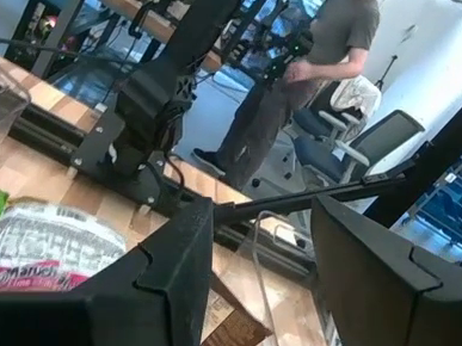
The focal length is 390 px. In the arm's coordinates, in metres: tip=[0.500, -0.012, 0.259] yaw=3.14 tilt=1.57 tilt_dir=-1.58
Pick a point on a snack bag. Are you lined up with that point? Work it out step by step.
Snack bag: pixel (48, 245)
Where the gripper would land if lowered straight down: below the image
Offset right in the image ≈ -0.067 m
Offset up in the image ≈ 0.197 m
Image right, in the arm's axes = (cos(yaw), sin(yaw)) = (cos(3.14), sin(3.14)) = (-1.000, 0.002)
Image up, in the arm's axes = (-sin(yaw), cos(yaw)) = (-0.002, -1.000)
Move = offset right · image right + offset up · image up = -0.067 · (-1.000, 0.002) + 0.197 · (-0.002, -1.000) = (0.067, -0.197) m
Goal = tip + move = (0.500, -0.012) + (0.067, -0.197) = (0.567, -0.209) m
Distance to move = √(0.067² + (-0.197)²) = 0.208 m
Lined up (within 0.02 m)? 0.208 ≥ 0.02, so no
